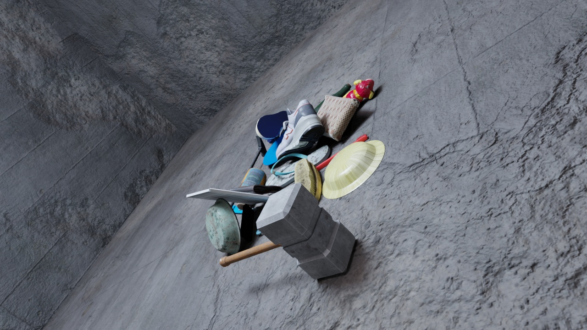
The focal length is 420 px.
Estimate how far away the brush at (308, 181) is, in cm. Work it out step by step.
Opposite edges: (301, 159), (319, 199)
Real size across the line of sight ≈ 11.3 cm
Apparent size = √((319 - 301)² + (199 - 159)²) = 44 px
Depth = focal length · real size / apparent size = 420 · 11.3 / 44 = 107.9 cm
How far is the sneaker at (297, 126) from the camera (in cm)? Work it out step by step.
Opposite edges: (316, 111), (277, 158)
Real size across the line of sight ≈ 18.1 cm
Apparent size = √((316 - 277)² + (158 - 111)²) = 61 px
Depth = focal length · real size / apparent size = 420 · 18.1 / 61 = 124.6 cm
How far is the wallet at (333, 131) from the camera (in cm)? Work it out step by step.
Opposite edges: (317, 113), (354, 113)
Real size across the line of sight ≈ 10.8 cm
Apparent size = 354 - 317 = 37 px
Depth = focal length · real size / apparent size = 420 · 10.8 / 37 = 122.6 cm
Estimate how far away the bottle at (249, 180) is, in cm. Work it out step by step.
Opposite edges: (265, 173), (236, 204)
Real size across the line of sight ≈ 13.3 cm
Apparent size = √((265 - 236)² + (204 - 173)²) = 42 px
Depth = focal length · real size / apparent size = 420 · 13.3 / 42 = 133.0 cm
